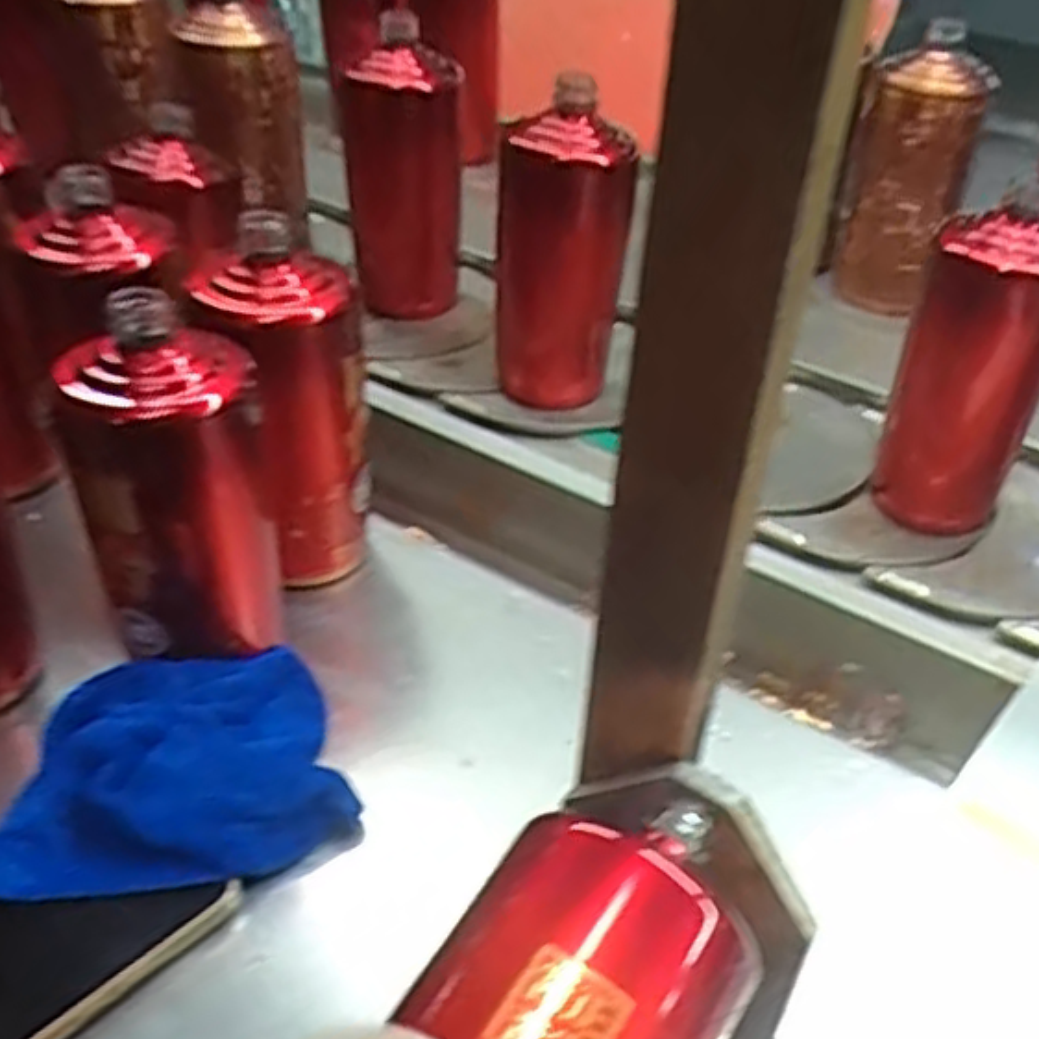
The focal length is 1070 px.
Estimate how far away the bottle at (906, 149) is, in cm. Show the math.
Edge pixels: (954, 18), (859, 308)
Real size ≈ 22.1 cm
Size in pixels = √((954 - 859)² + (308 - 18)²) = 305 px
Distance from the camera = focal length · real size / size in pixels = 1070 · 22.1 / 305 = 77.5 cm
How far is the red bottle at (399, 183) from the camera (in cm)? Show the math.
Edge pixels: (399, 9), (399, 321)
Real size ≈ 21.5 cm
Size in pixels = 321 - 9 = 312 px
Distance from the camera = focal length · real size / size in pixels = 1070 · 21.5 / 312 = 73.7 cm
